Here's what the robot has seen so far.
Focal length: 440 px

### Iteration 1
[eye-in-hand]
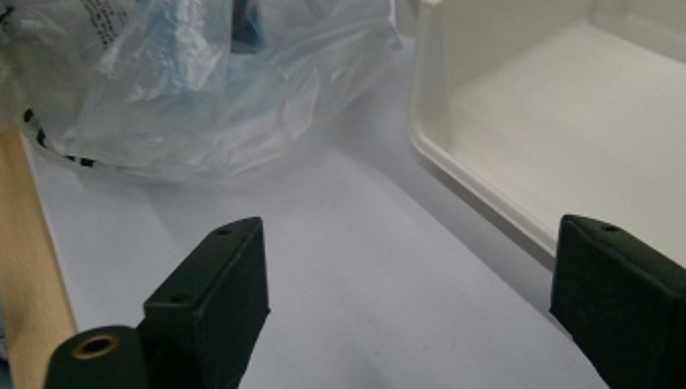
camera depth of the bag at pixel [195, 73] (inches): 6
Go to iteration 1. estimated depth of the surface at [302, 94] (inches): 8

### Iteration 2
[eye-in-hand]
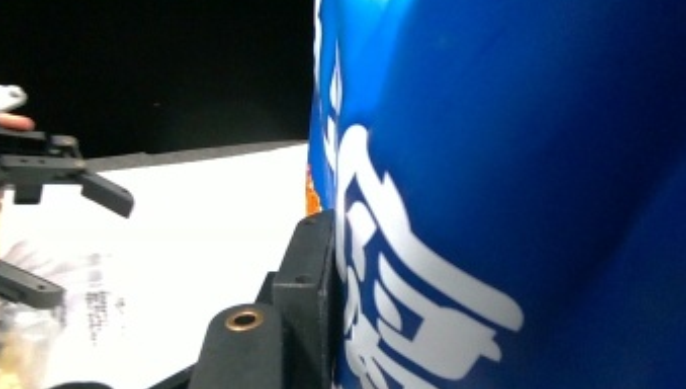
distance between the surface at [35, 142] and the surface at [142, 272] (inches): 5
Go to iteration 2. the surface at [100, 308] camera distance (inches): 14
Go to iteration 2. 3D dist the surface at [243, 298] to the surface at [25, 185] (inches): 7
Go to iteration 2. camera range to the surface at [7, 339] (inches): 12
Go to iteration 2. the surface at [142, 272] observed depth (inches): 15
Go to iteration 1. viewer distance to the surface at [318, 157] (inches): 10
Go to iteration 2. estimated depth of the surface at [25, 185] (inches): 14
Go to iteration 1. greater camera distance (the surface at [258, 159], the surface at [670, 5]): surface at [670, 5]
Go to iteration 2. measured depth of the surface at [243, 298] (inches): 15
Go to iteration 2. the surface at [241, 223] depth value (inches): 17
